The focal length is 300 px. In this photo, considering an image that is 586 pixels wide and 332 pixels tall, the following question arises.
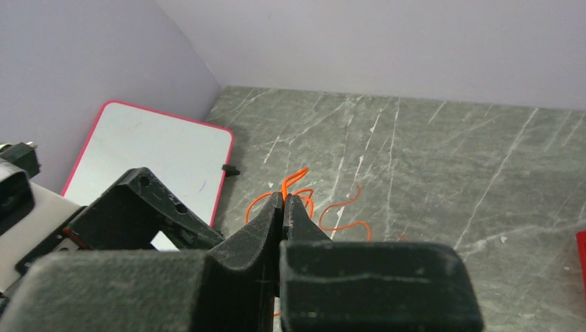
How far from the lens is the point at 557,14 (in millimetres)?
398

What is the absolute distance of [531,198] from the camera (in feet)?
1.52

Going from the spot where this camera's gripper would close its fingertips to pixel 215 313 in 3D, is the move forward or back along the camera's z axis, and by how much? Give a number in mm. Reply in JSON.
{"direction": "back", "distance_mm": 110}

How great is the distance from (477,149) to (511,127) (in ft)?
0.23

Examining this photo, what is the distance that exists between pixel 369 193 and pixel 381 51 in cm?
27.3

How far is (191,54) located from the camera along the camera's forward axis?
849 mm

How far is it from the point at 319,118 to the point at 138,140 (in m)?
0.41

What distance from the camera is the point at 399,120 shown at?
627 mm

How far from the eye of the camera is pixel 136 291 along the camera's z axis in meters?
0.03

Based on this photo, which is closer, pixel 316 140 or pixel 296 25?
pixel 296 25

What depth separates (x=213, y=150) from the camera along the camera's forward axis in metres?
0.71

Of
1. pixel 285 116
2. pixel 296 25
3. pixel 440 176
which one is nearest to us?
pixel 440 176

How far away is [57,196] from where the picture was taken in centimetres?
19.3

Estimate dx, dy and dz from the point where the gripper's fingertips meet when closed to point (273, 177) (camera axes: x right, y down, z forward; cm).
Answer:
(-5.1, 1.0, 53.5)

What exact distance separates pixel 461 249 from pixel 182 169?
0.57 metres

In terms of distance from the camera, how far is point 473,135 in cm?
54.9

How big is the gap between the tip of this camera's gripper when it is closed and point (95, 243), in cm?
14.0

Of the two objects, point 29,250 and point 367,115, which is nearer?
point 29,250

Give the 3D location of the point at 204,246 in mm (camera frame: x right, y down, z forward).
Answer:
(-71, 61, 224)

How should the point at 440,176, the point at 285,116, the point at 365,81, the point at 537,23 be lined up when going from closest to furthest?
the point at 537,23
the point at 440,176
the point at 365,81
the point at 285,116

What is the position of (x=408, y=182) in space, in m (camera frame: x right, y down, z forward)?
(0.202, 0.034, 0.553)

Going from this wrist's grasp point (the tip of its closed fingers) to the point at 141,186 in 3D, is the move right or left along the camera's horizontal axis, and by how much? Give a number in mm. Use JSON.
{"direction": "left", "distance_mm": 108}

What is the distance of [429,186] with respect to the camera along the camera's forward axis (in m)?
0.53

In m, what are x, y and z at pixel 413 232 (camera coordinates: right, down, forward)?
(0.196, 0.114, 0.508)

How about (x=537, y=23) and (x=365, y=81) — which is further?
(x=365, y=81)

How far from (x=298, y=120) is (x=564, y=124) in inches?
20.01

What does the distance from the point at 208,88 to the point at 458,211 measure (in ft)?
2.50
